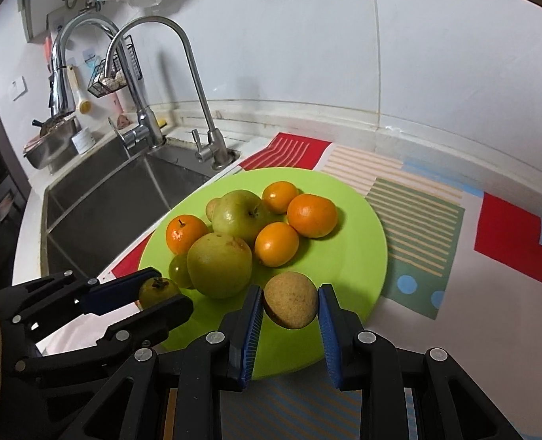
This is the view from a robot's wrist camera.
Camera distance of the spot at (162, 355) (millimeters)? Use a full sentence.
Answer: The depth at the spot at (162, 355) is 73mm.
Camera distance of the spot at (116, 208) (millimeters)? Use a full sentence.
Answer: The depth at the spot at (116, 208) is 391mm.
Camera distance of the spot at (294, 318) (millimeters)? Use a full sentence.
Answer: The depth at the spot at (294, 318) is 106mm.
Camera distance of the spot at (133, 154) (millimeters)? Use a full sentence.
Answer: The depth at the spot at (133, 154) is 566mm.
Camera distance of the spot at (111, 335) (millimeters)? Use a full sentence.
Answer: The depth at the spot at (111, 335) is 90mm.
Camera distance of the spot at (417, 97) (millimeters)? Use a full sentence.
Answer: The depth at the spot at (417, 97) is 214mm.
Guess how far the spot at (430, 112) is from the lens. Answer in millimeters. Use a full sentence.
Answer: The depth at the spot at (430, 112) is 214mm.
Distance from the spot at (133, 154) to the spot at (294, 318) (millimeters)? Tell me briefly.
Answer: Straight-line distance, the spot at (294, 318) to the spot at (133, 154): 639mm.
